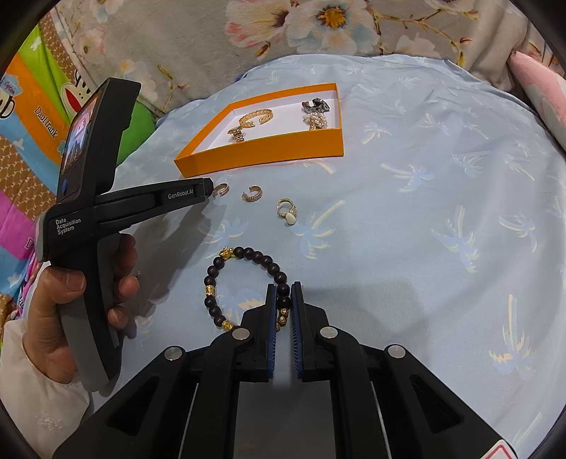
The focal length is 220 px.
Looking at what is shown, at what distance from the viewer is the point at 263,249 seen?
0.512 ft

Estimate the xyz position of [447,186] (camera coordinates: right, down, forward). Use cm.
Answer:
(13.9, -4.4, 14.6)

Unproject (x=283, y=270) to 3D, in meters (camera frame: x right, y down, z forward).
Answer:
(-0.001, 0.021, 0.141)

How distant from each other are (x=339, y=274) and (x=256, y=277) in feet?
0.176

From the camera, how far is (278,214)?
0.174 meters

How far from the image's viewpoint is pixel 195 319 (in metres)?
0.132

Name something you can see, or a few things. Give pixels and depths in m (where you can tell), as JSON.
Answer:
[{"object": "light blue palm-print cloth", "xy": [424, 212], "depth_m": 0.137}, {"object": "dark bead bracelet", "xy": [244, 282]}]

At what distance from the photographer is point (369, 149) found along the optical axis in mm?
202

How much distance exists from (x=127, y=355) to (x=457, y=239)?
0.261m

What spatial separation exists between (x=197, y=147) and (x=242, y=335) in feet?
0.962

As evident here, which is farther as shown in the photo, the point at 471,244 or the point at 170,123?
the point at 170,123

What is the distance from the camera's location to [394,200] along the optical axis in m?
0.152

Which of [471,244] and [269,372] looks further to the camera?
[471,244]

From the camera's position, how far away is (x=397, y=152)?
7.43 inches

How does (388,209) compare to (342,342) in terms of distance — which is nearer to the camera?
(342,342)

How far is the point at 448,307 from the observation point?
0.307 feet

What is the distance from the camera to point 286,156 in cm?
21.8

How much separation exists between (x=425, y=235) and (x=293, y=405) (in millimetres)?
131
